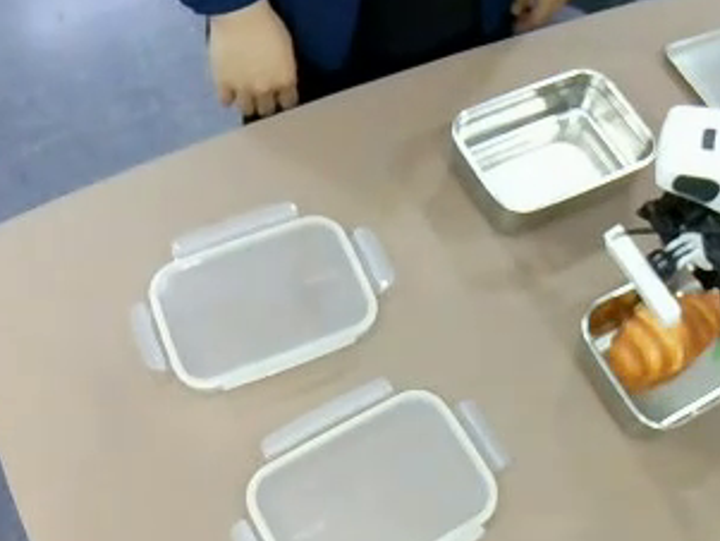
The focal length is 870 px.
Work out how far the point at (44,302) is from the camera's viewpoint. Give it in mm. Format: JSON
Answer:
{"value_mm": 768}
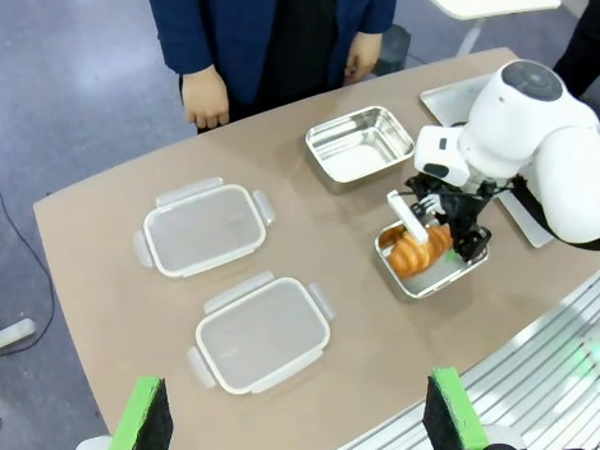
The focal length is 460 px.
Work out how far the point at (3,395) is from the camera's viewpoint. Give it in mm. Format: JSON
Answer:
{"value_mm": 1356}
